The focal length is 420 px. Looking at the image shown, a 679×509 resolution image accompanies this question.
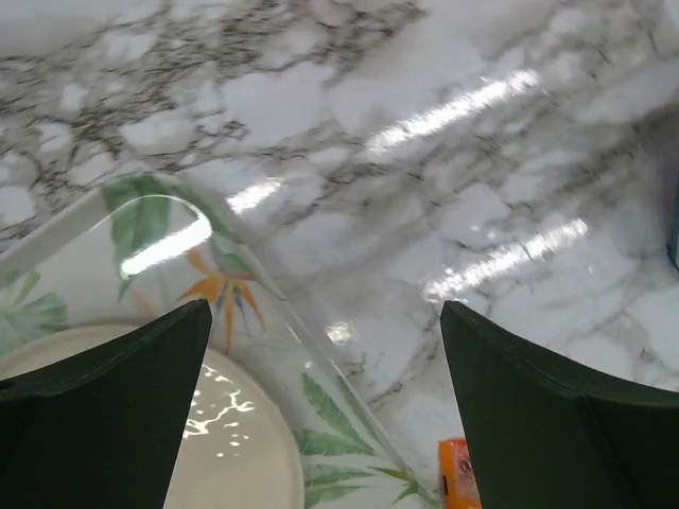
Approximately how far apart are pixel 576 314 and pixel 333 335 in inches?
6.19

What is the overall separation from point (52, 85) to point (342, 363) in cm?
22.8

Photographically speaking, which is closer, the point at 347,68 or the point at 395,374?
the point at 347,68

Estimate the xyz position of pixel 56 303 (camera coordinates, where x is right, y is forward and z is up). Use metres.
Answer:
(-0.164, 0.237, -0.025)

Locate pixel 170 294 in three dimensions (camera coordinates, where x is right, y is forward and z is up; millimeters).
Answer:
(-100, 241, -20)

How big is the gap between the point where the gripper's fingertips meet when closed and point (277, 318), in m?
0.105

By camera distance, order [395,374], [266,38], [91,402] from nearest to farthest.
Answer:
[91,402], [266,38], [395,374]

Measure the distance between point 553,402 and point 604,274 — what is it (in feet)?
0.759

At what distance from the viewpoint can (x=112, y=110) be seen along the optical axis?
230mm

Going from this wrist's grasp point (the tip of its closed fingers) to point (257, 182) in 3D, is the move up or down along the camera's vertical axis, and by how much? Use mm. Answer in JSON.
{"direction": "up", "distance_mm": 63}

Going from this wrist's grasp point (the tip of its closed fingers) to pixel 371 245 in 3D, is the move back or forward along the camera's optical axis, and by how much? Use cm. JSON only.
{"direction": "forward", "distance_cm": 10.1}

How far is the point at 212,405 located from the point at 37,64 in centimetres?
21.3

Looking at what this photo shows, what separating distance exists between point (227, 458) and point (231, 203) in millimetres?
152

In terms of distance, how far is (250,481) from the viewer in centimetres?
25.0

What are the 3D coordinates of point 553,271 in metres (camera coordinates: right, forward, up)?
(0.133, 0.261, -0.008)

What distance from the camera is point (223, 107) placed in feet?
0.767

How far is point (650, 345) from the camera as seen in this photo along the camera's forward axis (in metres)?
0.273

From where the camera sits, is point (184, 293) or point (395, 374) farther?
point (395, 374)

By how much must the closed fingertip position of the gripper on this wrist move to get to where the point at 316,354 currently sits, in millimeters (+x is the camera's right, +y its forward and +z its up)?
(-9, 104, -39)

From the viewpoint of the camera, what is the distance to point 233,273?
0.242 meters

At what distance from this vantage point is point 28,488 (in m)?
0.066

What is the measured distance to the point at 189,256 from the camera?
0.239m

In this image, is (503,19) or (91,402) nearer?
(91,402)

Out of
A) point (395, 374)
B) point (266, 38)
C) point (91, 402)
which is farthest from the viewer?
point (395, 374)

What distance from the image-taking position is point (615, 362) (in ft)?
0.894

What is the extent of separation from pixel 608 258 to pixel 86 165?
12.59 inches

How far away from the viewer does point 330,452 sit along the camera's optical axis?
0.858 ft
